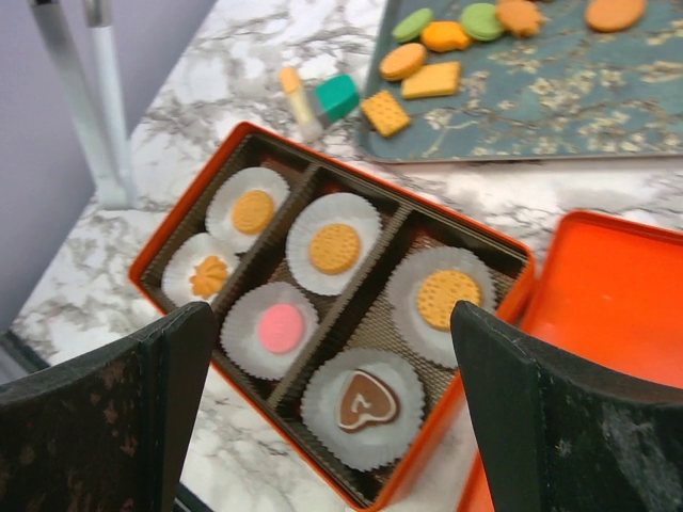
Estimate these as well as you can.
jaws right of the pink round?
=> Yes
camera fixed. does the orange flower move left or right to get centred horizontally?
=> right
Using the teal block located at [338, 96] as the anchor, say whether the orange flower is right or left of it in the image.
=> left
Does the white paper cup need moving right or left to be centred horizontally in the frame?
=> right
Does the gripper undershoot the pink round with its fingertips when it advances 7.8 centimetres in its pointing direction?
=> Yes
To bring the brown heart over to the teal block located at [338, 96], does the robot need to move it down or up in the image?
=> up
